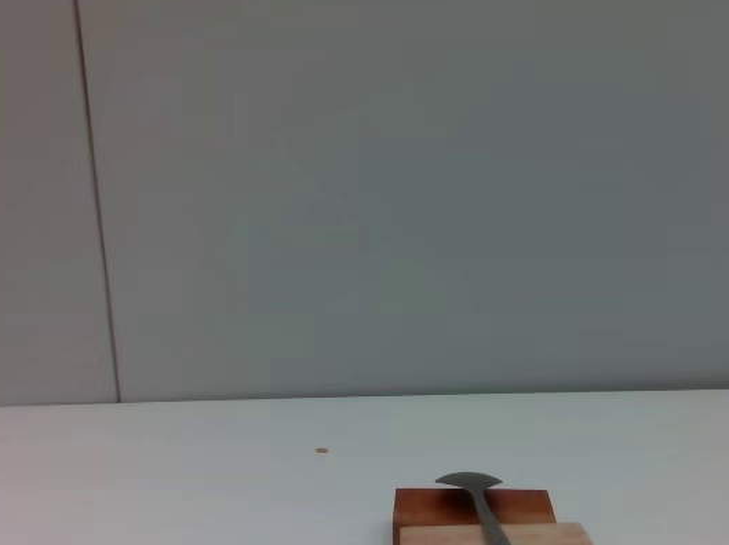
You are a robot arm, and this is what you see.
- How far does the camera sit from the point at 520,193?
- Roughly 48.4cm.
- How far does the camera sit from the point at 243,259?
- Roughly 49.9cm.
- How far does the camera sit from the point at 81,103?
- Roughly 48.0cm.
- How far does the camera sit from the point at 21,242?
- Roughly 50.0cm.
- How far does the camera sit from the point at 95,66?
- Roughly 47.5cm.
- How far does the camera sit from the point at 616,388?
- Roughly 50.9cm.
